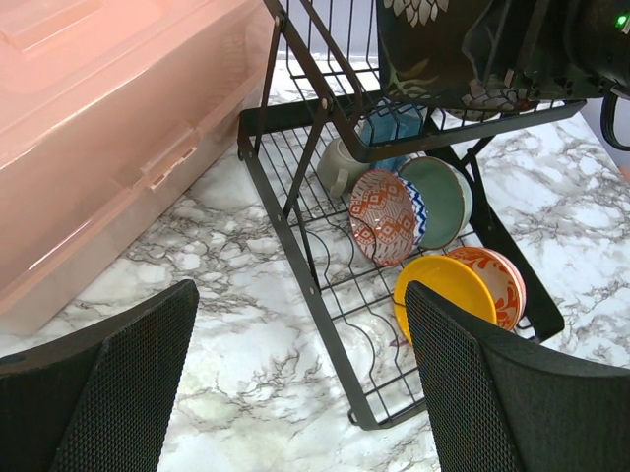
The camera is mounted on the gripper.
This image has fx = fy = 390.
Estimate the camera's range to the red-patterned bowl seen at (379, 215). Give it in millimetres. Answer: Its depth is about 513 mm.
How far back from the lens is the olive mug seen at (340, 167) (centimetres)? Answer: 49.0 cm, roughly.
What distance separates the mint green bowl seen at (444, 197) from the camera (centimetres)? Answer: It's roughly 47.5 cm from the lens.
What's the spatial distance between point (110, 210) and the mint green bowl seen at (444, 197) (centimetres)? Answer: They're about 36.8 cm apart.
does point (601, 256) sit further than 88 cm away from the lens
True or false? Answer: False
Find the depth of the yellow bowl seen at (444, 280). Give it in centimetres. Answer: That's 43.3 cm.
